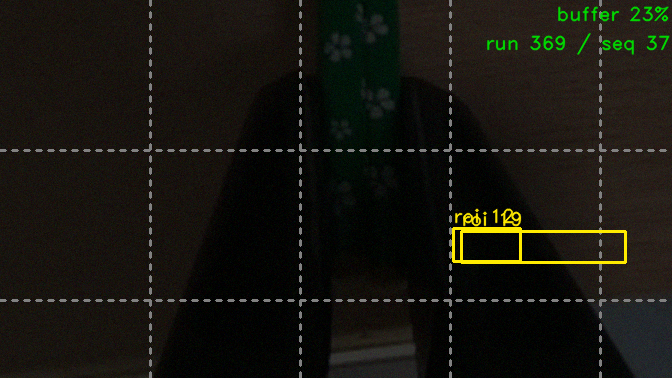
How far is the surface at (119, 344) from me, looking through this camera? It's 14.1cm away.
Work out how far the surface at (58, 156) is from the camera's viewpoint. I'd say 14.8cm.
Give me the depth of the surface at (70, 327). Looks like 14.1cm.
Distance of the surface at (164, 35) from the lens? About 15.6cm.
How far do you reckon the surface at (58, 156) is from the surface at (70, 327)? Just about 3.2cm.
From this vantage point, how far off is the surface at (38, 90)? Maybe 15.1cm.
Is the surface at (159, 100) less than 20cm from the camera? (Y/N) Y.
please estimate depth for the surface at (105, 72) 15.3cm, roughly.
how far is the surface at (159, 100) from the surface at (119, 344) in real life ~4.6cm
